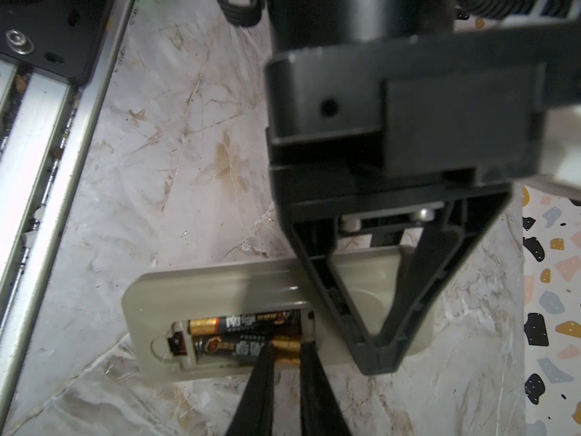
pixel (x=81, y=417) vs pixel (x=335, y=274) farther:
pixel (x=81, y=417)
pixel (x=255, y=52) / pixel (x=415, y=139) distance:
27 centimetres
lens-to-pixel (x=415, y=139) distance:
4 centimetres
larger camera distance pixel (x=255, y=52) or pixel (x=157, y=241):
pixel (x=255, y=52)
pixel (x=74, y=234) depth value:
18 centimetres
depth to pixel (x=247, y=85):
25 centimetres
